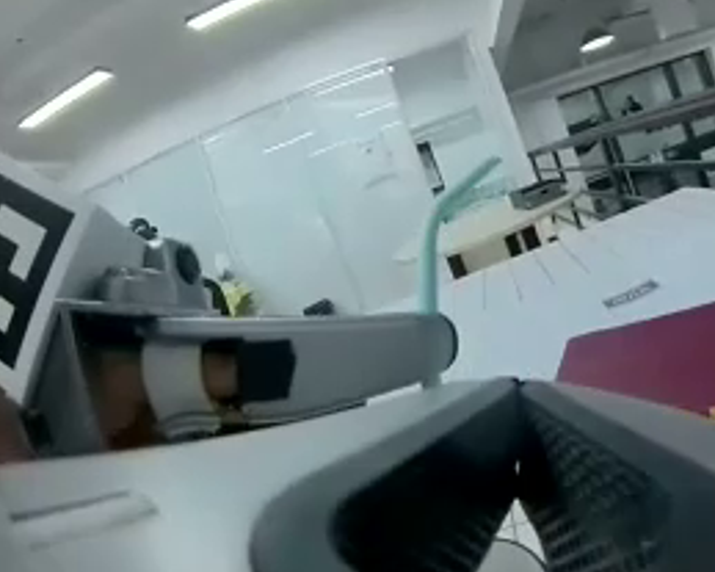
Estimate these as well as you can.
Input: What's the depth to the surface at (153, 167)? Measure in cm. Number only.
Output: 467.2
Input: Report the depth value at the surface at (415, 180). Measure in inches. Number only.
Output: 157.5
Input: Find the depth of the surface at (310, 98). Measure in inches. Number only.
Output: 158.5
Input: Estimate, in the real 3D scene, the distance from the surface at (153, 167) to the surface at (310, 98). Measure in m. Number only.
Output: 1.986
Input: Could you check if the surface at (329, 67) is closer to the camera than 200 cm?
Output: Nope
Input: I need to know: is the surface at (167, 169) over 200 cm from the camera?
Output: Yep
